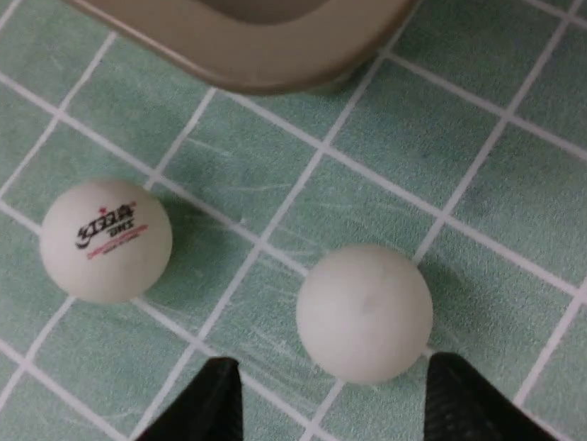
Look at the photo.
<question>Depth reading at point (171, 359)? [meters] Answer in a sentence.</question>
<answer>Point (171, 359) sits about 0.216 meters away.</answer>
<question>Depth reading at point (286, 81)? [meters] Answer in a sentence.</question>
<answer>Point (286, 81) sits about 0.135 meters away.</answer>
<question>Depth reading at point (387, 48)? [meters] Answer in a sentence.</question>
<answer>Point (387, 48) sits about 0.228 meters away.</answer>
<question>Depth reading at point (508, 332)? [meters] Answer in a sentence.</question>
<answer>Point (508, 332) sits about 0.197 meters away.</answer>
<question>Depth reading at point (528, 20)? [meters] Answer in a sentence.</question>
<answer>Point (528, 20) sits about 0.220 meters away.</answer>
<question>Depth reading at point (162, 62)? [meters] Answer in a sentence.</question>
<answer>Point (162, 62) sits about 0.244 meters away.</answer>
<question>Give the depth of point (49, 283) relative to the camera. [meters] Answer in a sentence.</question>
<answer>It's roughly 0.232 meters from the lens.</answer>
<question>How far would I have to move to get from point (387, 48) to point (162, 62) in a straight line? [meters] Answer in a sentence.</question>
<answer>I'd say 0.084 meters.</answer>
